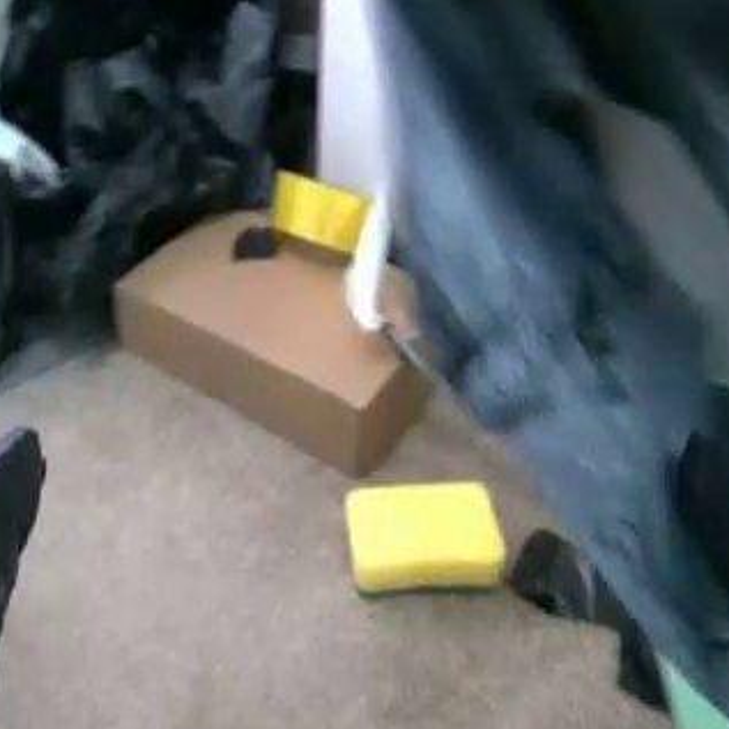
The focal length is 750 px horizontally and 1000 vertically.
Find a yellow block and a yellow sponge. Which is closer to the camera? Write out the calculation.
Yellow block: pixel (323, 215), depth ≈ 75.0 cm
Yellow sponge: pixel (419, 536), depth ≈ 55.9 cm
Compare the depths: 55.9 < 75.0
Closer: yellow sponge
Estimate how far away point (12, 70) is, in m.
0.89
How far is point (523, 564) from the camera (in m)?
0.57
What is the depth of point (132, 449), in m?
0.67
